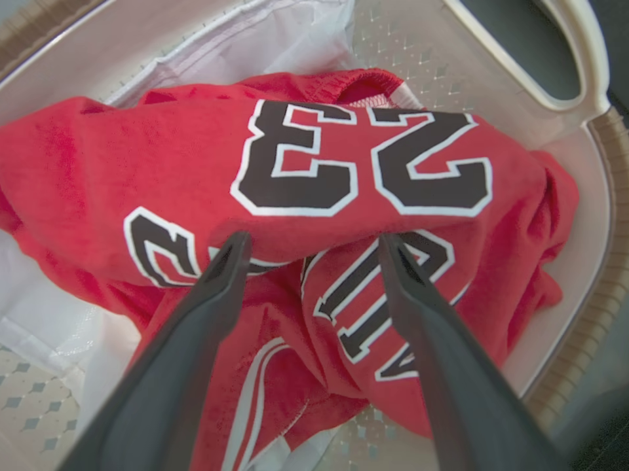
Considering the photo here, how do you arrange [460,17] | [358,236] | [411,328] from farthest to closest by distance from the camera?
[460,17]
[358,236]
[411,328]

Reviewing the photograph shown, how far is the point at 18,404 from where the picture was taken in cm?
13.5

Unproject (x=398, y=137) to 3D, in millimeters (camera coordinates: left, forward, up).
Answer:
(-34, 127, 40)

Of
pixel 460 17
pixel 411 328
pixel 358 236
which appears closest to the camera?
pixel 411 328

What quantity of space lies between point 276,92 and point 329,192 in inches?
4.04

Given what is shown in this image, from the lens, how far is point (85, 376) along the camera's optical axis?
0.544ft

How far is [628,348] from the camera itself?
298mm

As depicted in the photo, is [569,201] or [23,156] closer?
[23,156]

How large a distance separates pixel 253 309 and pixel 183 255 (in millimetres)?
42

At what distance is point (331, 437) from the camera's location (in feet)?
0.607

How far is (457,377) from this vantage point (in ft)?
0.208

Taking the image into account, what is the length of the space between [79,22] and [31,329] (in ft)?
0.463

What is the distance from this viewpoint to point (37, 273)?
0.145 metres

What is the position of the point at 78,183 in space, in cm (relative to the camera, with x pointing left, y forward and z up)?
(8.0, 10.4, 1.8)

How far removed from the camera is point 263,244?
0.344 feet

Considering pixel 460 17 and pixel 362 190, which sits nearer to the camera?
pixel 362 190

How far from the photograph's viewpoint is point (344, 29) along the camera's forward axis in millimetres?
174

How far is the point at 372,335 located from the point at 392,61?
15.9cm

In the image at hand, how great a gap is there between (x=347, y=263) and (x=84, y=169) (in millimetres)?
98

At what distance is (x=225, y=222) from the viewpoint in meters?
0.101

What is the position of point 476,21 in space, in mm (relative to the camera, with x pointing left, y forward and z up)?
(-76, 145, 101)

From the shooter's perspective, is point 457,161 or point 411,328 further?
point 457,161
